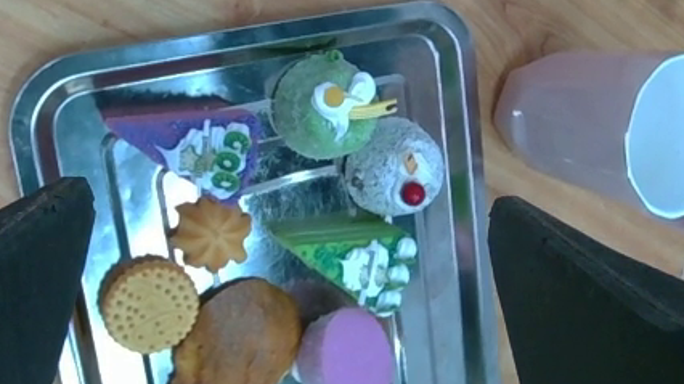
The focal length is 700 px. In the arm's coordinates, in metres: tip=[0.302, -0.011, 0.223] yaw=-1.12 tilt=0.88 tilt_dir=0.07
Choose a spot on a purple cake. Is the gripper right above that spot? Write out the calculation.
Purple cake: at (196, 137)
Going straight down, the gripper lands at: (130, 127)
Offset right in the image ≈ 0.029 m
Offset up in the image ≈ -0.004 m
Image right, in the arm's axes = (cos(yaw), sin(yaw)) = (cos(-1.12), sin(-1.12)) = (0.436, -0.900)
Image up, in the arm's axes = (-sin(yaw), cos(yaw)) = (0.900, 0.436)
Move = offset right × image right + offset up × image up = 0.029 × (0.436, -0.900) + (-0.004) × (0.900, 0.436) = (0.009, -0.028) m
New position = tip + move = (0.302, -0.011) + (0.009, -0.028) = (0.311, -0.039) m
Length of the move = √(0.009² + (-0.028)²) = 0.029 m
Lined up (within 0.02 m)? 0.029 ≥ 0.02, so no
